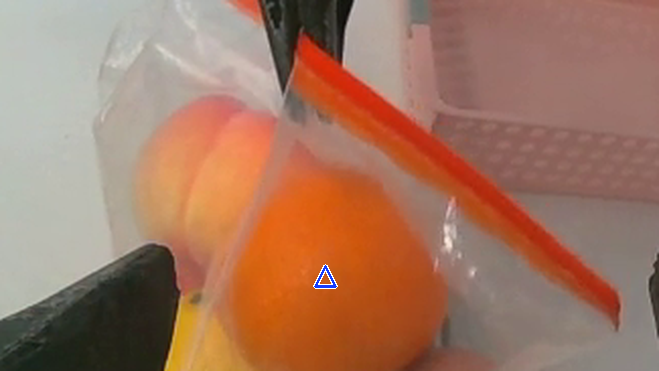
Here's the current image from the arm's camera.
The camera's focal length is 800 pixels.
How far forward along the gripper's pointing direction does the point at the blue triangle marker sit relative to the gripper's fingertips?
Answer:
2.2cm
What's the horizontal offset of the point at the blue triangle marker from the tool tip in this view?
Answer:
2.2cm left
